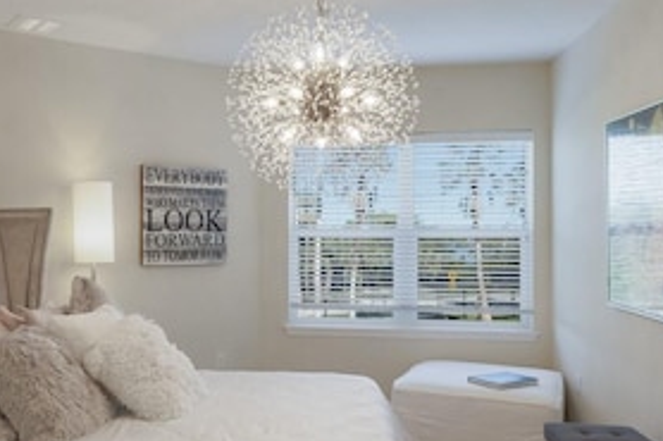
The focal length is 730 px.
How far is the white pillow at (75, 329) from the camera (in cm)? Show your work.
Opposite edges: (114, 306), (69, 353)
Actual size ≈ 26.7 cm
Size in pixels = √((114 − 69)² + (353 − 306)²) = 65 px
Distance = focal length × actual size / size in pixels = 730 × 26.7 / 65 = 299.9 cm
